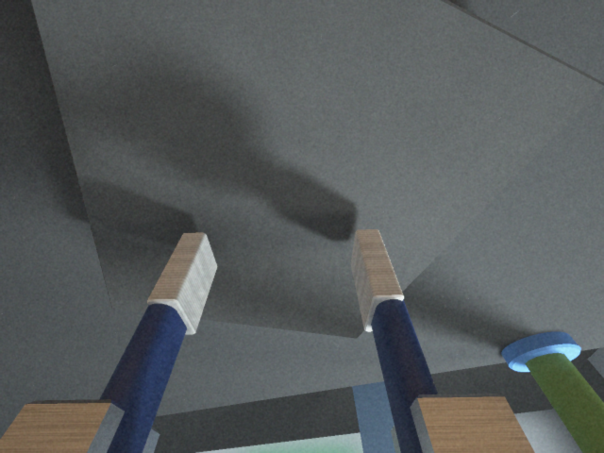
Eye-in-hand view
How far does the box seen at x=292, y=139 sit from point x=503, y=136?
3.2 inches
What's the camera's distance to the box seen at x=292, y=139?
3.7 inches
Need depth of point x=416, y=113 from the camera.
3.5 inches
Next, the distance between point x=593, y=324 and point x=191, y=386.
23.6 inches
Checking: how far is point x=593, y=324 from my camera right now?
13.3 inches
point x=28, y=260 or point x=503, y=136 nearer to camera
point x=503, y=136
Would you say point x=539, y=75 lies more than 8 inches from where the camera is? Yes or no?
no
